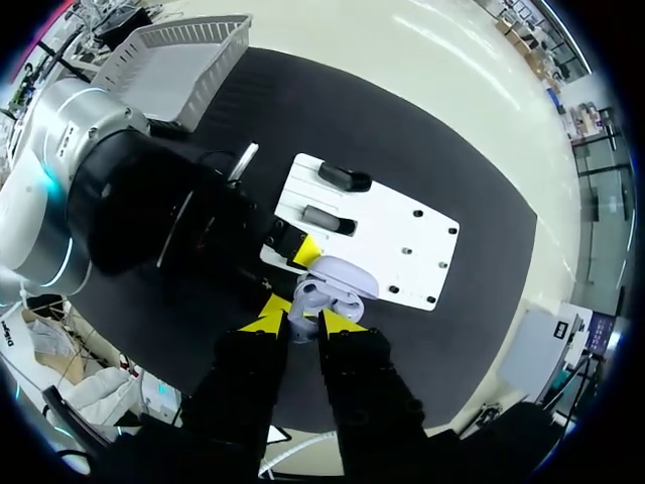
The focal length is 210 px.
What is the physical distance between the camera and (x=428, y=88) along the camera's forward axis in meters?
0.311

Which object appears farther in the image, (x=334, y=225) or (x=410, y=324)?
(x=410, y=324)

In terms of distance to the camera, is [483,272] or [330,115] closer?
[330,115]

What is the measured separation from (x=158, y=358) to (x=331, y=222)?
38.6cm

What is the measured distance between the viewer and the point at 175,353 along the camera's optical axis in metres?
0.269

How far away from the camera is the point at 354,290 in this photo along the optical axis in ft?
0.430

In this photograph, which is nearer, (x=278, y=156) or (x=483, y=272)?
(x=278, y=156)

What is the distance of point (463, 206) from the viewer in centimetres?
31.7

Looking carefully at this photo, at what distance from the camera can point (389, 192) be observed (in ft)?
0.967

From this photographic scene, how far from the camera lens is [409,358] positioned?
312 millimetres

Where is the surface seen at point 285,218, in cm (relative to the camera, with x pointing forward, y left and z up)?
(28.1, 3.3, 2.3)

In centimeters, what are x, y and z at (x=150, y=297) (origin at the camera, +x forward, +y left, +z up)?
(26.4, 26.0, -10.1)

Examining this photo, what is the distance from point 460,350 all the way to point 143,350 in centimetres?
63.9

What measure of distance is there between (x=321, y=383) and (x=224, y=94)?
0.510 m

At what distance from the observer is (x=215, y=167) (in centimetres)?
27.7

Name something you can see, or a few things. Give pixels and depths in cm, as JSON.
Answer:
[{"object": "case", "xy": [343, 274], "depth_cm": 12.5}, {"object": "earbud", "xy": [301, 306], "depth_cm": 12.6}]

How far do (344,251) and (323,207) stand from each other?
6.7 centimetres

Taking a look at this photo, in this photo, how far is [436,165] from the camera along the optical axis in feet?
1.016
